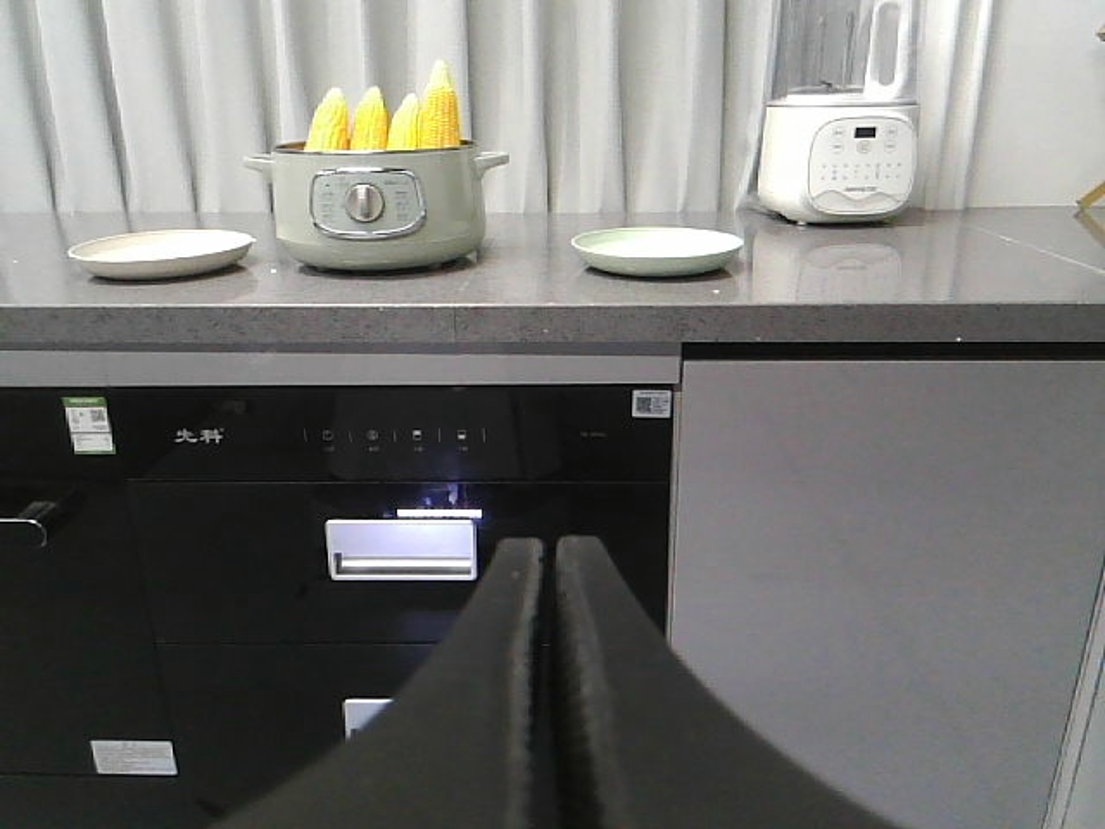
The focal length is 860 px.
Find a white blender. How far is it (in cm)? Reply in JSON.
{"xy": [838, 154], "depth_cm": 119.0}
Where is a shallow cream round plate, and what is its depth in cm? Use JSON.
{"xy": [688, 258], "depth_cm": 90.5}
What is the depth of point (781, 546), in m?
0.933
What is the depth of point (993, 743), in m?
1.018
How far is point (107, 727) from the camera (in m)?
1.041
